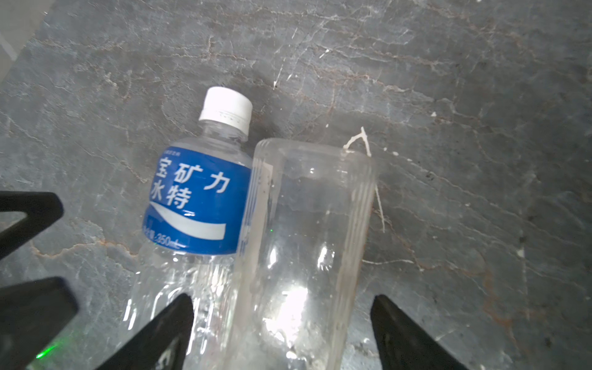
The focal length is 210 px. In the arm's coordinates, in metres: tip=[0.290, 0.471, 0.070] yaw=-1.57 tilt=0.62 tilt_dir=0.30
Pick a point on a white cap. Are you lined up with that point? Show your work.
White cap: pixel (227, 105)
Spot straight below the gripper: (297, 268)
Error right in the picture ≈ -0.035 m
Error up in the picture ≈ 0.097 m
Picture right, in the arm's axes = (cos(yaw), sin(yaw)) = (cos(-1.57), sin(-1.57)) = (0.001, -1.000)
Picture up, in the arm's axes = (-sin(yaw), cos(yaw)) = (1.000, 0.001)
Move = error right × picture right + error up × picture up = -0.035 × (0.001, -1.000) + 0.097 × (1.000, 0.001) = (0.097, 0.035) m
New position = tip + move = (0.290, 0.471) + (0.097, 0.035) = (0.387, 0.506) m
Distance to move = √(0.097² + 0.035²) = 0.103 m
Lined up (within 0.02 m)? 0.103 ≥ 0.02, so no
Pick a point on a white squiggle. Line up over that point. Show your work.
White squiggle: pixel (360, 135)
Spot straight below the gripper: (297, 268)
Error right in the picture ≈ 0.047 m
Error up in the picture ≈ 0.089 m
Picture right, in the arm's axes = (cos(yaw), sin(yaw)) = (cos(-1.57), sin(-1.57)) = (0.001, -1.000)
Picture up, in the arm's axes = (-sin(yaw), cos(yaw)) = (1.000, 0.001)
Move = error right × picture right + error up × picture up = 0.047 × (0.001, -1.000) + 0.089 × (1.000, 0.001) = (0.089, -0.047) m
New position = tip + move = (0.290, 0.471) + (0.089, -0.047) = (0.379, 0.424) m
Distance to move = √(0.089² + (-0.047)²) = 0.101 m
Lined up already (within 0.02 m)? 0.101 ≥ 0.02, so no
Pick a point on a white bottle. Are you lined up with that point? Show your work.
White bottle: pixel (200, 184)
Spot straight below the gripper: (297, 268)
Error right in the picture ≈ -0.039 m
Error up in the picture ≈ 0.051 m
Picture right, in the arm's axes = (cos(yaw), sin(yaw)) = (cos(-1.57), sin(-1.57)) = (0.001, -1.000)
Picture up, in the arm's axes = (-sin(yaw), cos(yaw)) = (1.000, 0.001)
Move = error right × picture right + error up × picture up = -0.039 × (0.001, -1.000) + 0.051 × (1.000, 0.001) = (0.051, 0.039) m
New position = tip + move = (0.290, 0.471) + (0.051, 0.039) = (0.341, 0.510) m
Distance to move = √(0.051² + 0.039²) = 0.064 m
Lined up (within 0.02 m)? 0.064 ≥ 0.02, so no
